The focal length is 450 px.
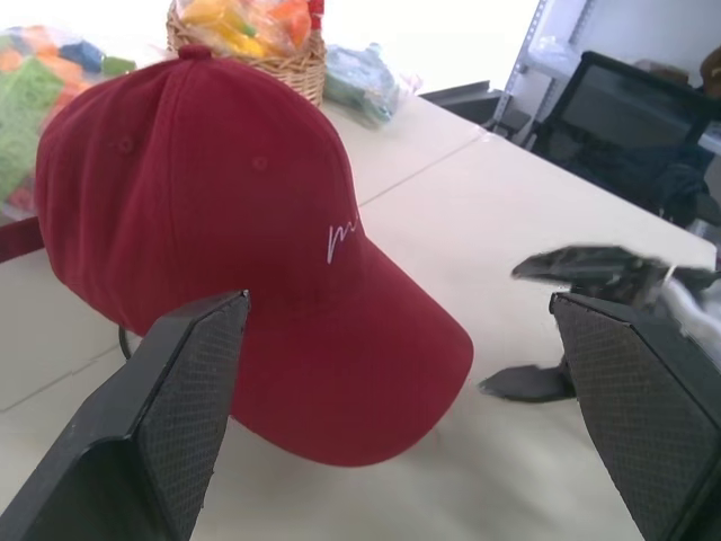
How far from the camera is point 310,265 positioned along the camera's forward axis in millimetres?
201

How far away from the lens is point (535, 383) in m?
0.26

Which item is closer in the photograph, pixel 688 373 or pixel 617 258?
pixel 688 373

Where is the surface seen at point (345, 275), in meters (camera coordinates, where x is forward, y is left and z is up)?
(0.216, 0.007, -0.001)

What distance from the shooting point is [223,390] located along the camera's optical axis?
86mm

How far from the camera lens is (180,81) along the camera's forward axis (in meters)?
0.18

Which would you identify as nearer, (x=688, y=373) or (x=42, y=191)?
(x=688, y=373)

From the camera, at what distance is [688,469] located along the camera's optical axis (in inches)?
2.39

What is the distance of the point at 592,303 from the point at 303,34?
0.56 meters

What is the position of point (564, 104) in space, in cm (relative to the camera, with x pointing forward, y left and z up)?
(131.8, -61.5, 51.0)

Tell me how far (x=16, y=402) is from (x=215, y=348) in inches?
10.75

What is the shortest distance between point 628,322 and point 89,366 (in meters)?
0.32

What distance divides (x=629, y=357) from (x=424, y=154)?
0.61 m

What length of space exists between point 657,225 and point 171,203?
742 mm

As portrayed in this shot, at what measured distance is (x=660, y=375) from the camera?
0.216 feet

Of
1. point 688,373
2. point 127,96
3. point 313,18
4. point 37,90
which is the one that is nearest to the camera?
point 688,373

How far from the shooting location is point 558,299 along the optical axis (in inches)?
4.08

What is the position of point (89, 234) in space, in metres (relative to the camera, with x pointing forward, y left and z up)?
(0.192, 0.118, 0.017)

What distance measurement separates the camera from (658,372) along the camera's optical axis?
66 mm

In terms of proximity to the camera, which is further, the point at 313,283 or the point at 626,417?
the point at 313,283

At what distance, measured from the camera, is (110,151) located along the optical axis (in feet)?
0.61

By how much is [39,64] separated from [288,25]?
275 millimetres

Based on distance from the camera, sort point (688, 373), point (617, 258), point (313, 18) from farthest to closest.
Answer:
point (313, 18)
point (617, 258)
point (688, 373)
